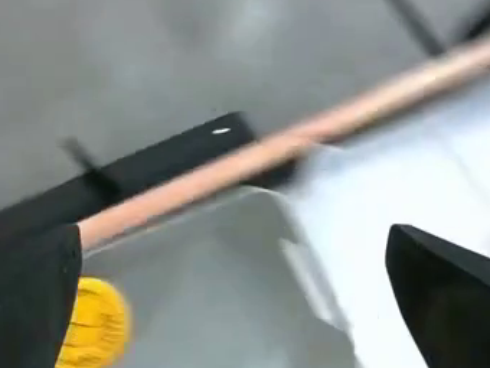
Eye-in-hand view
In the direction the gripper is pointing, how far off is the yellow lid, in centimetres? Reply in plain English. Ignoring sideways offset, the yellow lid is ahead of the fingertips along the gripper's pointing direction by 15.3 cm.
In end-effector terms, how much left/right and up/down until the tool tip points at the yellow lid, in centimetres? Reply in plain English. Depth aside, aligning with the yellow lid needs a move of 7.4 cm left and 14.5 cm down.
